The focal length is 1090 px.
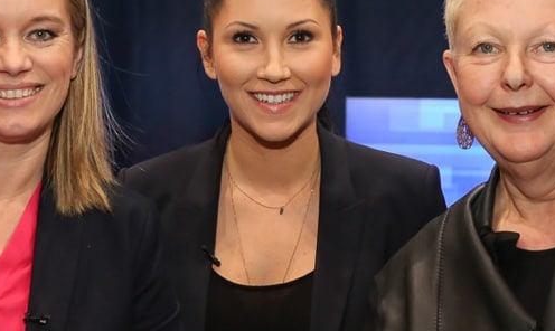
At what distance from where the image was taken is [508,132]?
2433mm

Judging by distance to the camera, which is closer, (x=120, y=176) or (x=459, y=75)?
(x=459, y=75)

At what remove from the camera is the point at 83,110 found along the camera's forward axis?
2.76 meters

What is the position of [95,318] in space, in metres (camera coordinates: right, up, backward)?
(-0.43, -0.36, -2.56)

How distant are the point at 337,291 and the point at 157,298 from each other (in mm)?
508

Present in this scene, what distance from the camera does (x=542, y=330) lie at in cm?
235

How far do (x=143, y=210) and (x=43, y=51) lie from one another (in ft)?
1.55

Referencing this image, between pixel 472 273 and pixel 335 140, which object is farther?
pixel 335 140

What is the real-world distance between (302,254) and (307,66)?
528 mm

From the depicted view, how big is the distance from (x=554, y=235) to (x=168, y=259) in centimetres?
106

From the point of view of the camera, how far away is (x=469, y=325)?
8.09 ft

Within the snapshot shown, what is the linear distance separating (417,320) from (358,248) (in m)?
0.53

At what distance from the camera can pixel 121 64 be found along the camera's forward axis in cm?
513

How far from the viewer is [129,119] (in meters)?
5.14

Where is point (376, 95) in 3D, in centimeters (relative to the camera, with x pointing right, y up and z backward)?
(46, 33, -508)

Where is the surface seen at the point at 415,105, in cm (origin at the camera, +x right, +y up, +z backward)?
(64, 28, -509)

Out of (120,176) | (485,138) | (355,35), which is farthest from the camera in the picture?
(355,35)

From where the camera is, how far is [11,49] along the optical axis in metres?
2.50

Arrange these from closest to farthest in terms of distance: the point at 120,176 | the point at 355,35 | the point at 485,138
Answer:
the point at 485,138 < the point at 120,176 < the point at 355,35

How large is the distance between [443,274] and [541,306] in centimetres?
24

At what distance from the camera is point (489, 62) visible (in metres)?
2.43

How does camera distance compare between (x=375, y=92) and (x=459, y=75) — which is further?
(x=375, y=92)

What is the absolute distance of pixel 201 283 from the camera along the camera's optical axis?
2.97 metres
